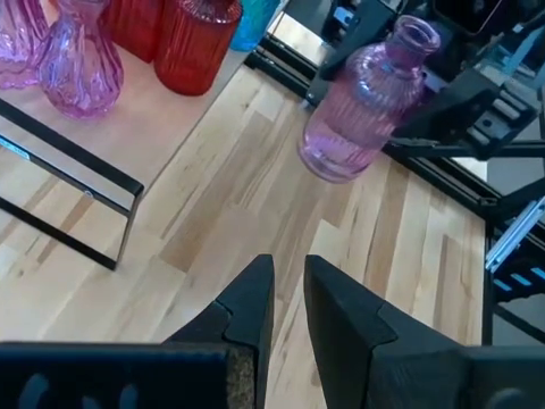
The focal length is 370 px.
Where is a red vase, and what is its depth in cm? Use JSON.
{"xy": [201, 22], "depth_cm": 29.0}
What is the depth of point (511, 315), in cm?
189.9
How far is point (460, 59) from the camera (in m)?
0.28
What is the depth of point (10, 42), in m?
0.26
